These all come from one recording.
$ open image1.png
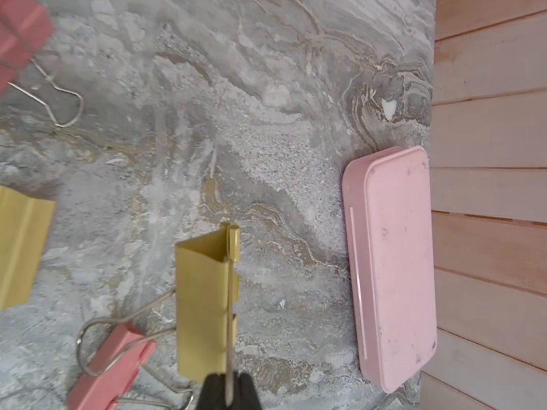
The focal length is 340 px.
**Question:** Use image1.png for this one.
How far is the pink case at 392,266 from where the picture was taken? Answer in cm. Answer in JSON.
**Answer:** {"result_cm": 29.3}

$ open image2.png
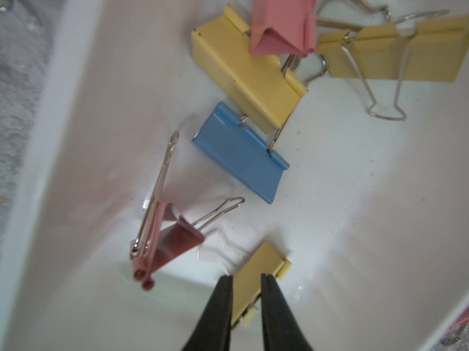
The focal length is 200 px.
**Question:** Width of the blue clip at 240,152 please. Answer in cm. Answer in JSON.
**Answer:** {"result_cm": 2.6}

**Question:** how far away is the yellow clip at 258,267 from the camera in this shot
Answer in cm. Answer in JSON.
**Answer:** {"result_cm": 13.1}

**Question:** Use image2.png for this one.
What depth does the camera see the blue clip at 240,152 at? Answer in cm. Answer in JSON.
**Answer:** {"result_cm": 10.2}

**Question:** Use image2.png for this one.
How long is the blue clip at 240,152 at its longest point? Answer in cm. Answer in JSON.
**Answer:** {"result_cm": 5.0}

